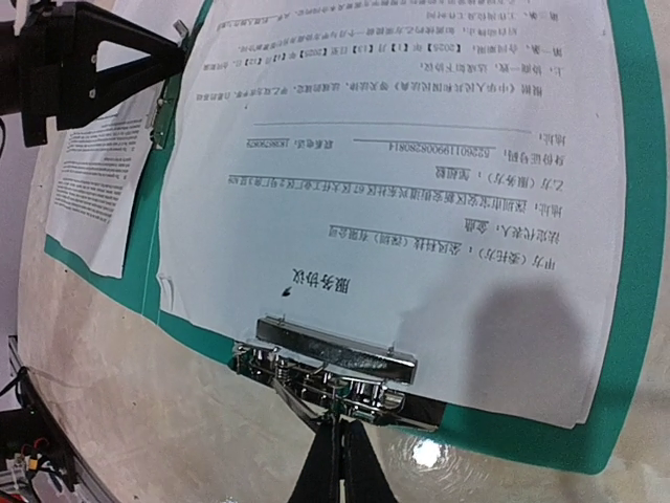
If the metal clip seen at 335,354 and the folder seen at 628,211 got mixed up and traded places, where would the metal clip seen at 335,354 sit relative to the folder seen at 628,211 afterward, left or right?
Right.
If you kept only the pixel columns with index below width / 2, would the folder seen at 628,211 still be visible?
No.
